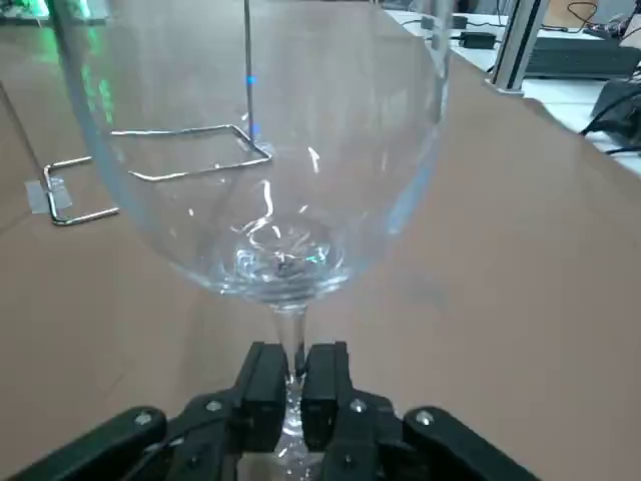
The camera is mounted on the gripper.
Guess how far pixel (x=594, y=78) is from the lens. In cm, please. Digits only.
81.6
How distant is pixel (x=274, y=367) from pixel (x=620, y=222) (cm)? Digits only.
37.6
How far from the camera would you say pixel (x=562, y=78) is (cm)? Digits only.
80.4
